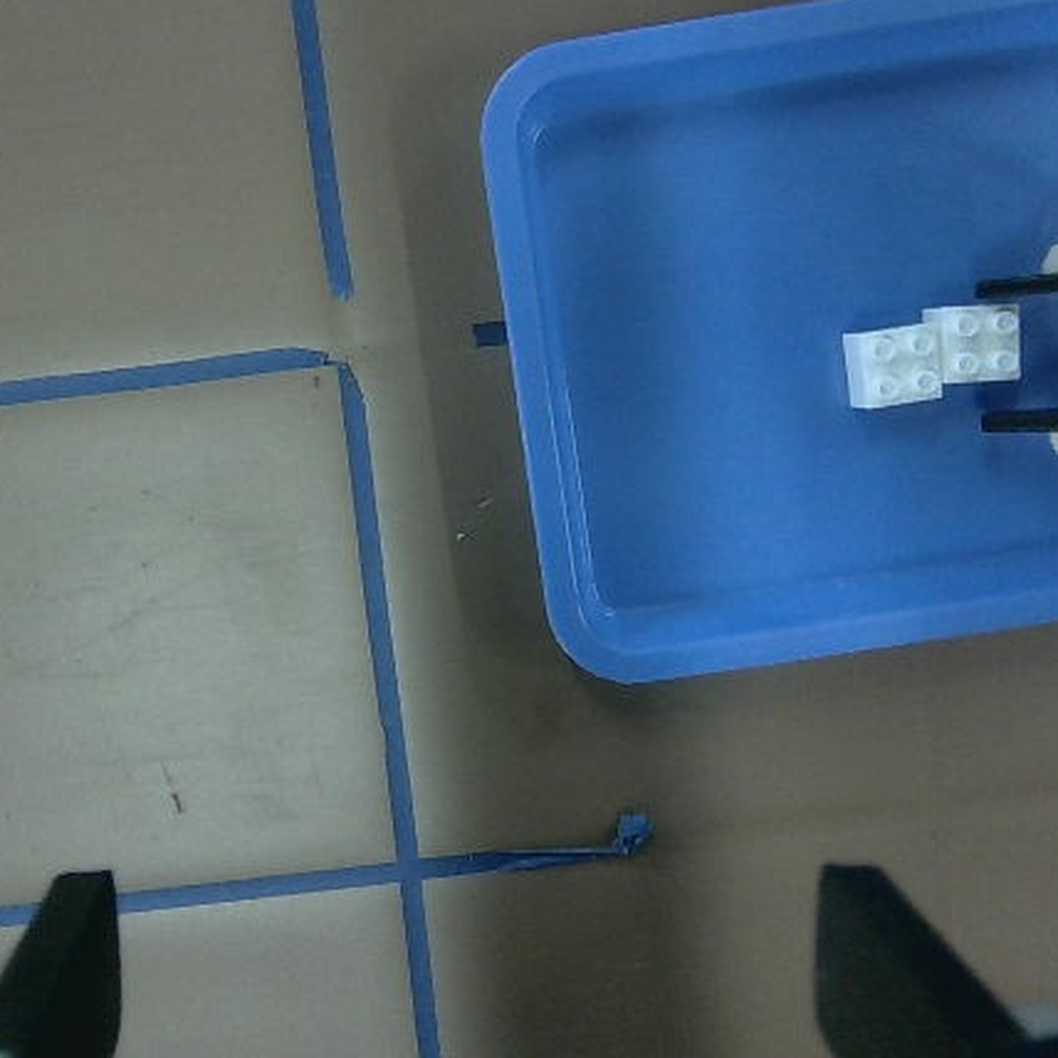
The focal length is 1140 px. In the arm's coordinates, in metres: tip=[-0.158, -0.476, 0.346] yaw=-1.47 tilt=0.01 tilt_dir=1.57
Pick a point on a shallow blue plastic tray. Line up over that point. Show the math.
Shallow blue plastic tray: pixel (720, 194)
Spot straight below the gripper: (424, 515)
Error right in the image ≈ 0.129 m
Error up in the image ≈ 0.140 m
Image right, in the arm's axes = (cos(yaw), sin(yaw)) = (cos(-1.47), sin(-1.47)) = (0.101, -0.995)
Image up, in the arm's axes = (-sin(yaw), cos(yaw)) = (0.995, 0.101)
Move = error right × image right + error up × image up = 0.129 × (0.101, -0.995) + 0.140 × (0.995, 0.101) = (0.152, -0.114) m
Goal = tip + move = (-0.158, -0.476) + (0.152, -0.114) = (-0.006, -0.590) m
Distance to move = √(0.152² + (-0.114)²) = 0.190 m
Lined up to begin with (within 0.02 m)? 0.190 ≥ 0.02, so no
